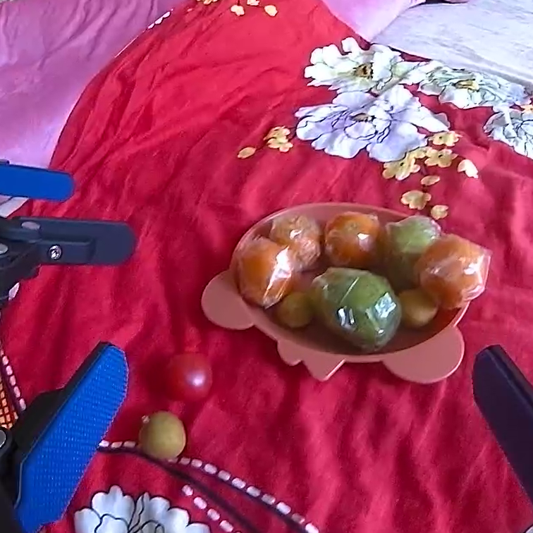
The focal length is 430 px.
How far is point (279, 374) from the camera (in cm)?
23.4
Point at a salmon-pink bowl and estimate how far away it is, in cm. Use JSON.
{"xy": [427, 354], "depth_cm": 21.9}
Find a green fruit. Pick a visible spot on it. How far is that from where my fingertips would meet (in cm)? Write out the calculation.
Where the fingertips would meet: pixel (301, 348), depth ≈ 12.9 cm
Green fruit: pixel (357, 307), depth ≈ 23.0 cm
Forward = object depth - fingertip depth = 23.0 - 12.9 = 10.1 cm
Right of the fingertips ≈ 3.1 cm
Down from the fingertips ≈ 0.5 cm
Total distance = √(forward² + right² + down²) = √(10.1² + 3.1² + 0.5²) = 10.6 cm
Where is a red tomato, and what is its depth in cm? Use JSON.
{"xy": [188, 380], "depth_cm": 22.4}
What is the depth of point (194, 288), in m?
0.289
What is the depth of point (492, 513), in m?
0.157
